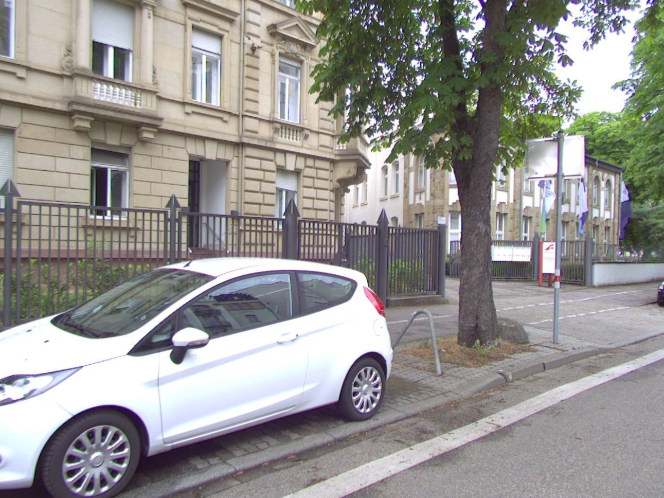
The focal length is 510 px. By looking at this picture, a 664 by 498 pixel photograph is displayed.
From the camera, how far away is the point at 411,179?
104 feet

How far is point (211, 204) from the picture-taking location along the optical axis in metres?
17.4

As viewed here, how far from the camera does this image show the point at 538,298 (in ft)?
53.8

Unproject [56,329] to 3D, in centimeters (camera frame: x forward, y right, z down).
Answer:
(383, -215, 60)

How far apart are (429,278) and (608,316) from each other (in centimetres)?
445

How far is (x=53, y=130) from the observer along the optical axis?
12597mm

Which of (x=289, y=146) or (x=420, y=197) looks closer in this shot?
(x=289, y=146)

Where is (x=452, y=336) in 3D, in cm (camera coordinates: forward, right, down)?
(836, 193, 135)

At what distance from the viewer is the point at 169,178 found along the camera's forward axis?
586 inches

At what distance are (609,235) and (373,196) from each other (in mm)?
18987

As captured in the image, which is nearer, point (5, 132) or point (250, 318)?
point (250, 318)

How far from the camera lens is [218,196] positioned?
17.1 m

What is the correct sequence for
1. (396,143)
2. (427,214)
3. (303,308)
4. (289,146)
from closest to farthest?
(303,308) < (396,143) < (289,146) < (427,214)

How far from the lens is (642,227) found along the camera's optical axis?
46.4 m

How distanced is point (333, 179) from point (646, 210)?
37.2 metres

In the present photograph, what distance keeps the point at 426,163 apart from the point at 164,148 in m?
9.43

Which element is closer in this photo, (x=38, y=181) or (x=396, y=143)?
(x=396, y=143)

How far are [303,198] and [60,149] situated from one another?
8252mm

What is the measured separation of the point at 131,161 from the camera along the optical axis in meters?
14.1

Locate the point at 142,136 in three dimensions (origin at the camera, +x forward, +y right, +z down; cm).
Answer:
(1398, -532, -302)

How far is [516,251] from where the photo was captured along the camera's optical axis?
2407 centimetres

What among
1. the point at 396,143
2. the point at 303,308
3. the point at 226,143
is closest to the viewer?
the point at 303,308

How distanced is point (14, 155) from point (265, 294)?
1069 centimetres
